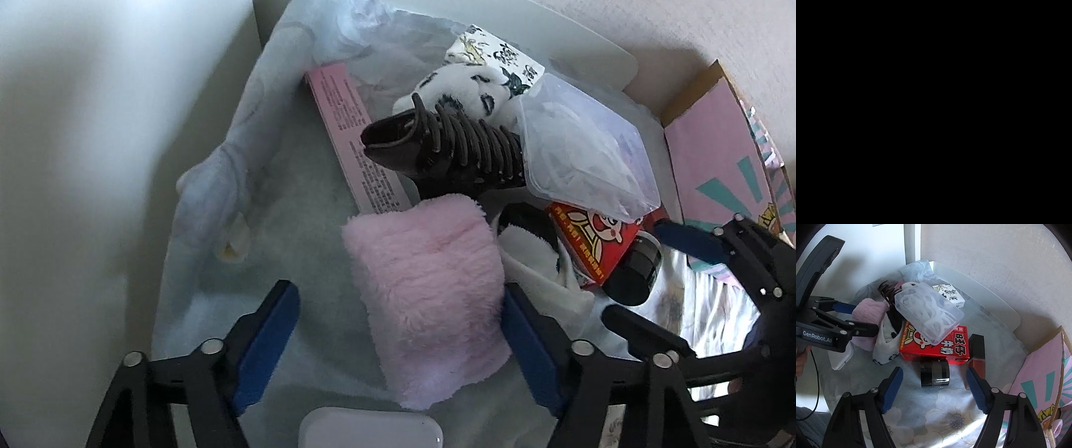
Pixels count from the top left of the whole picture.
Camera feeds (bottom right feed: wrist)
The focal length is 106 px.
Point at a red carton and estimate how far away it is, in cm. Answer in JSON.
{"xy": [934, 344], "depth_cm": 12.1}
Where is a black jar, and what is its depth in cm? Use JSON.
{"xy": [934, 374], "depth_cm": 10.9}
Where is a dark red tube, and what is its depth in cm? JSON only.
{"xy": [977, 351], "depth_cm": 13.9}
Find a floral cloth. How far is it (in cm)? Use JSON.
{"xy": [951, 418], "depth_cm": 10.7}
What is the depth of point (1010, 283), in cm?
13.5
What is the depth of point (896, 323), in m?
0.132
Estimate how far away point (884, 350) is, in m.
0.116
